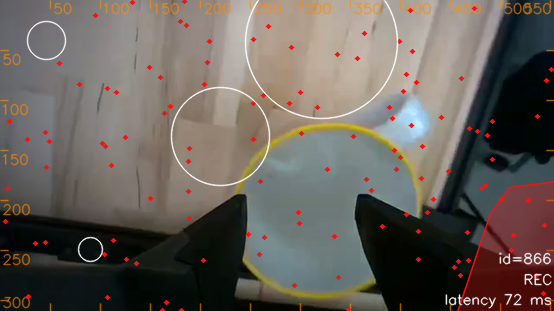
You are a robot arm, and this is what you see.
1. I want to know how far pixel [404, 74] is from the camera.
0.209 metres
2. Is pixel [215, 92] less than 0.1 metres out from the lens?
No
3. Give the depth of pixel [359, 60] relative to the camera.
0.204 metres
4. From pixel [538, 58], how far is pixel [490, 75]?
0.037 metres
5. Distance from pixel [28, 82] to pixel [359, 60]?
0.229 metres
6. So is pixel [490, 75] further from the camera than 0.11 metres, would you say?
Yes
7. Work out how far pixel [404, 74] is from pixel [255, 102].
0.113 metres
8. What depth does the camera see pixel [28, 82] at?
0.187 metres
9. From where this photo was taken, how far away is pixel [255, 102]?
0.204 metres
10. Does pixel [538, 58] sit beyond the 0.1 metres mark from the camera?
Yes
